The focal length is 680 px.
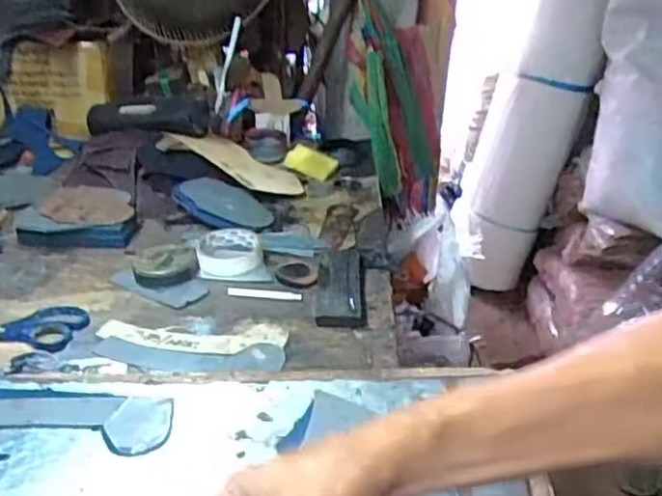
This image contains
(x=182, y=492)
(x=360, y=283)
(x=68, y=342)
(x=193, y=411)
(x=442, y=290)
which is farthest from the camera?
(x=442, y=290)

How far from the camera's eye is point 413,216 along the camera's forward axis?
1269 mm

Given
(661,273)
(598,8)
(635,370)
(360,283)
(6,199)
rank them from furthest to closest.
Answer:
(598,8), (661,273), (6,199), (360,283), (635,370)

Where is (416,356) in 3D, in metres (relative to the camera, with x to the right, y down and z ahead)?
(0.133, 0.169, 1.063)

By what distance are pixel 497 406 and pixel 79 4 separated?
130.7cm

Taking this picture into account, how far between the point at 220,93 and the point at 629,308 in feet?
3.852

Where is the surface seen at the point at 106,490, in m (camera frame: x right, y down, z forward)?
(-0.181, 0.196, 0.550)

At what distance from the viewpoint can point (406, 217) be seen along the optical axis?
1.261m

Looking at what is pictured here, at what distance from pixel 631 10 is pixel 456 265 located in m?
1.042

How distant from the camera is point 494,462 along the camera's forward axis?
14.15 inches

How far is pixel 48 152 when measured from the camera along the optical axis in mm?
1167

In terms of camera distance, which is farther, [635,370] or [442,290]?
[442,290]

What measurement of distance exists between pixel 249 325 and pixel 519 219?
163.4cm

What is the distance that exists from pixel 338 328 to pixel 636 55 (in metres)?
1.461

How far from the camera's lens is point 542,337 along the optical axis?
2.150 meters

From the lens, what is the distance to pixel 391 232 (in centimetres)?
122.3

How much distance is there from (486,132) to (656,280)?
73.3cm

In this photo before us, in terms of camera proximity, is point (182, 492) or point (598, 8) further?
point (598, 8)

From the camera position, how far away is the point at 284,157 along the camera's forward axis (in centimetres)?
119.9

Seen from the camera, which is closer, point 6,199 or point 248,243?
point 248,243

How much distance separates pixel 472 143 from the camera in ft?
8.847

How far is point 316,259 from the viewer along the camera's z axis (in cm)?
89.1

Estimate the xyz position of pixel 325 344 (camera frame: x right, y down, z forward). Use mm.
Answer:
(-6, 104, 738)
